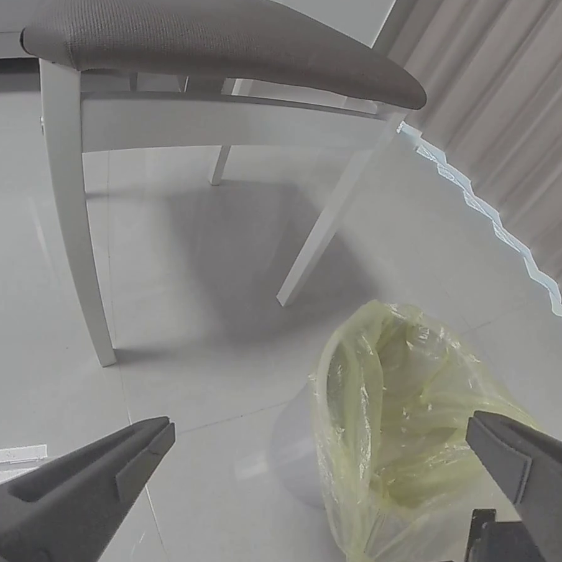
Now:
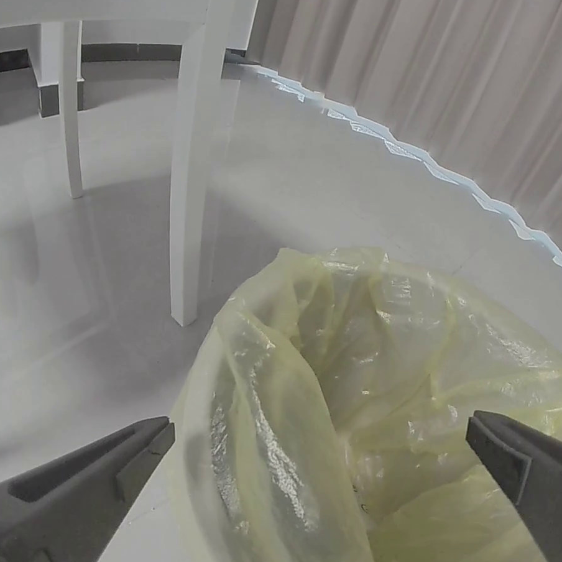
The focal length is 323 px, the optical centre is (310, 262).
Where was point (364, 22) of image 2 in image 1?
[473, 79]
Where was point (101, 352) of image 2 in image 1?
[224, 308]
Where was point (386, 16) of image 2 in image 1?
[494, 80]
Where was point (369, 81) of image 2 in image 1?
[463, 136]
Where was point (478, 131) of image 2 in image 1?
[545, 208]
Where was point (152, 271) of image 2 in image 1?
[265, 261]
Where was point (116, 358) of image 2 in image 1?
[234, 314]
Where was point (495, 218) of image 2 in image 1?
[538, 288]
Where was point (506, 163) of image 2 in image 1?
out of view
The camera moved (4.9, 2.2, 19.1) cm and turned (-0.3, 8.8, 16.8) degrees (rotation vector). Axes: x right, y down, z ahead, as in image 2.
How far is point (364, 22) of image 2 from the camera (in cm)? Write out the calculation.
Match in image 1: (473, 79)
Lens distortion: too large to triangulate
Depth by eye: about 125.0 cm
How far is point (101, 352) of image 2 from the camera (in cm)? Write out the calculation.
Match in image 1: (224, 308)
Lens distortion: too large to triangulate
Depth by eye: about 34.6 cm
